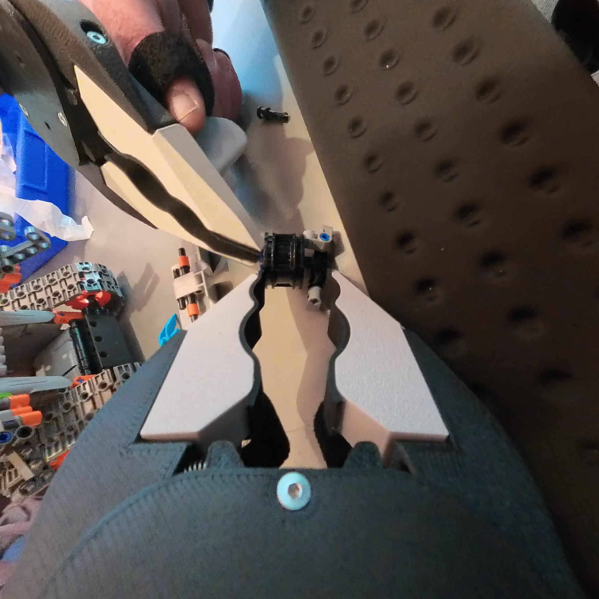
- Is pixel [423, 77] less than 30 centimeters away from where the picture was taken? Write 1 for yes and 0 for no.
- 1
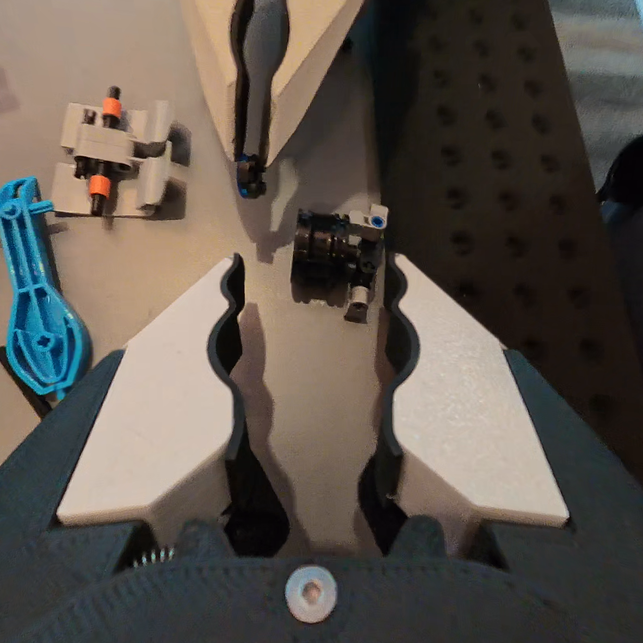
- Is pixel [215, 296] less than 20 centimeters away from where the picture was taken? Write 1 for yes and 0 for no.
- 1
